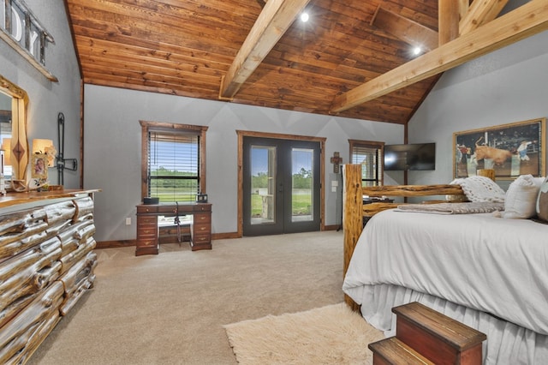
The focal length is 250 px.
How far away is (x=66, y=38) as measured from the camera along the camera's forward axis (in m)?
3.51

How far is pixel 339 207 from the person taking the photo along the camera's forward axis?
6.00m

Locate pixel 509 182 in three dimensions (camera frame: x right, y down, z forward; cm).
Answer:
(449, -1, 479)

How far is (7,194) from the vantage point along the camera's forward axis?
1.95 m

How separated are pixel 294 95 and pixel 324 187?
7.03ft

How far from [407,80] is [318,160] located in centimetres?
239

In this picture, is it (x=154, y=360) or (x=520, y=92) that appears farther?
(x=520, y=92)

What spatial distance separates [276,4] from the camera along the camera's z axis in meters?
2.41

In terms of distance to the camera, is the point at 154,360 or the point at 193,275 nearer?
the point at 154,360

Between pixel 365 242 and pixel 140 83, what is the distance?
452cm

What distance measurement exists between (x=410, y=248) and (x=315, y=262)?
189 cm

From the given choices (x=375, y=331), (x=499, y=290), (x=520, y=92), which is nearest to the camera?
(x=499, y=290)

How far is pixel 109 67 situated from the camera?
4145 millimetres

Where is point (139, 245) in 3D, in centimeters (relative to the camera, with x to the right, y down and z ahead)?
(-204, 95, 381)

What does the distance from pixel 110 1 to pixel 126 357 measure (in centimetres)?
426

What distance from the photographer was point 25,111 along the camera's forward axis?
2.39m

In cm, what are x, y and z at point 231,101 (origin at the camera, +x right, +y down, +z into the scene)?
(-85, -162, 504)

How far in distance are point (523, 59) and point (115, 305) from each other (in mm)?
7252

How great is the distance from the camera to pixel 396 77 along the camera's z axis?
13.7 ft

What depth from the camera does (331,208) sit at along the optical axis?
5.94 metres

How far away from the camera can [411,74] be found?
3.89 meters

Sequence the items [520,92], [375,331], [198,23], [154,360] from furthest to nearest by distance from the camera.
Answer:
[520,92] → [198,23] → [375,331] → [154,360]

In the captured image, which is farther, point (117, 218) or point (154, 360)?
point (117, 218)
